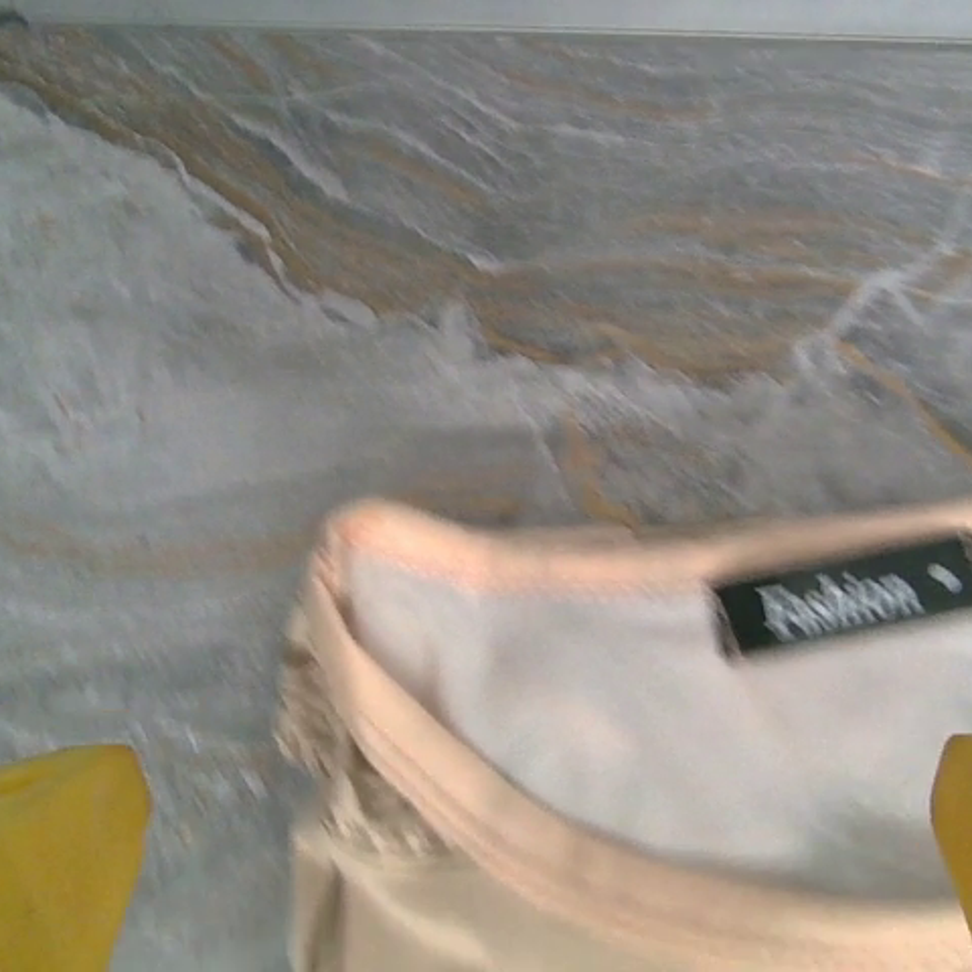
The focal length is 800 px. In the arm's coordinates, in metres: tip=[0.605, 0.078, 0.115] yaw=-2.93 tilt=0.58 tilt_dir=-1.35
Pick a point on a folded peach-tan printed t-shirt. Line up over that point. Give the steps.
Folded peach-tan printed t-shirt: pixel (636, 811)
Where the gripper would land: (536, 719)
Offset right in the image ≈ 0.017 m
Offset up in the image ≈ -0.015 m
Image right, in the arm's axes = (cos(yaw), sin(yaw)) = (cos(-2.93), sin(-2.93)) = (-0.978, -0.210)
Image up, in the arm's axes = (-sin(yaw), cos(yaw)) = (0.210, -0.978)
Move = offset right × image right + offset up × image up = 0.017 × (-0.978, -0.210) + (-0.015) × (0.210, -0.978) = (-0.020, 0.011) m
Goal = tip + move = (0.605, 0.078) + (-0.020, 0.011) = (0.585, 0.089) m
Length of the move = √((-0.020)² + 0.011²) = 0.023 m
Lined up before moving (within 0.02 m)? 0.023 ≥ 0.02, so no
